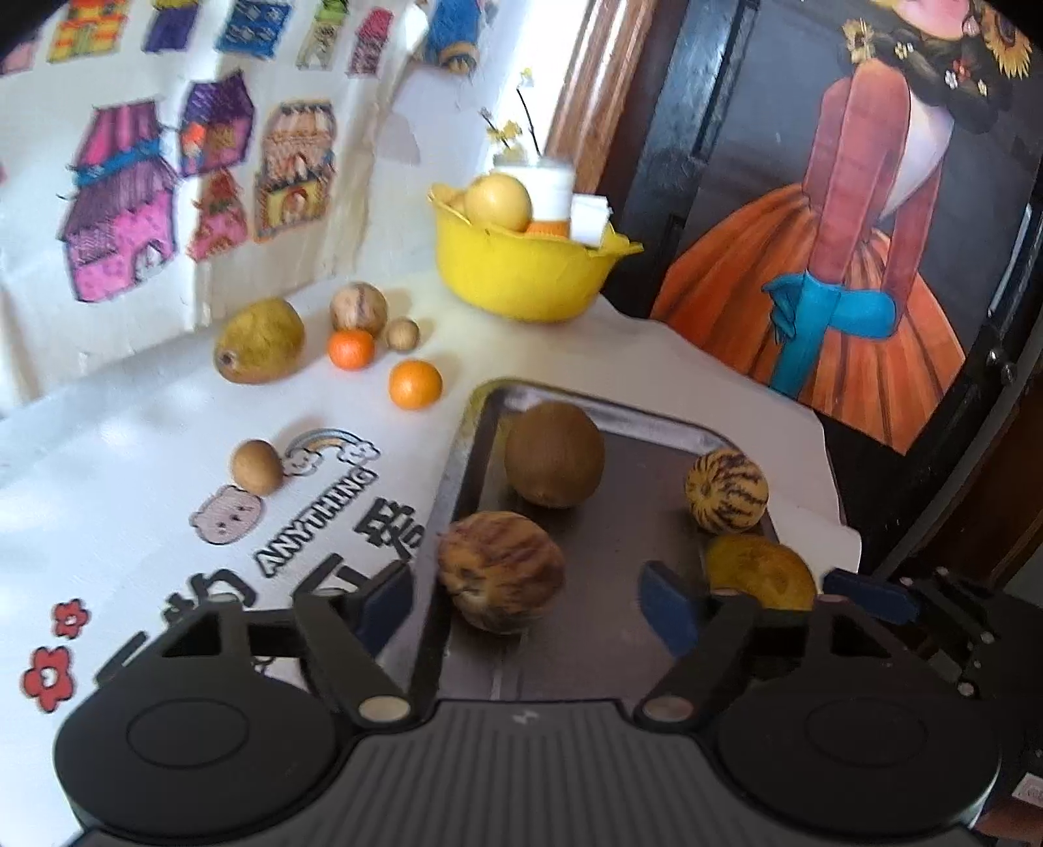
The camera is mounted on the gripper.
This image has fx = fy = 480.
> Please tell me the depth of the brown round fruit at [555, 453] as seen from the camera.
25.3 centimeters
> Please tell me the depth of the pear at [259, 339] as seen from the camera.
26.1 centimeters
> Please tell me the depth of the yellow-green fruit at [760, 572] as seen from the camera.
20.3 centimeters
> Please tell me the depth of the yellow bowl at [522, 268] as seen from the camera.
40.1 centimeters
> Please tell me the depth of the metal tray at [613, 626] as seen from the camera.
21.9 centimeters
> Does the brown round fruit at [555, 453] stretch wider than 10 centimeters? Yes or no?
no
